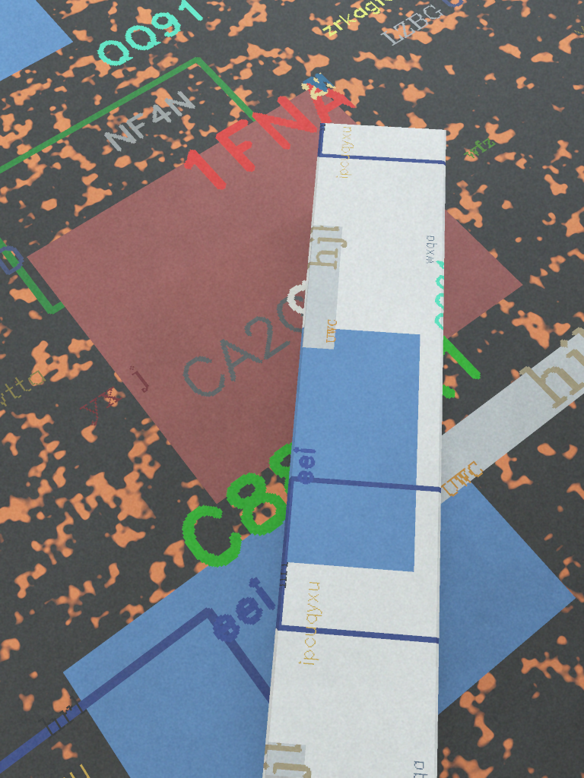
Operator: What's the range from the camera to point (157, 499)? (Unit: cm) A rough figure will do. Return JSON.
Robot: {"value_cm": 30}
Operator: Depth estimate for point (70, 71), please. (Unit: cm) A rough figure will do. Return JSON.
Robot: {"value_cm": 39}
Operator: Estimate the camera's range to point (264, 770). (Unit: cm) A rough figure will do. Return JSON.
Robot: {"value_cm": 23}
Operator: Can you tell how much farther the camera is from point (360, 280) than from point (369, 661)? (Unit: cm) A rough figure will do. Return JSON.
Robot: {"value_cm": 5}
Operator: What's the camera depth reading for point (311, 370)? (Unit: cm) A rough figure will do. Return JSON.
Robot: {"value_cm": 27}
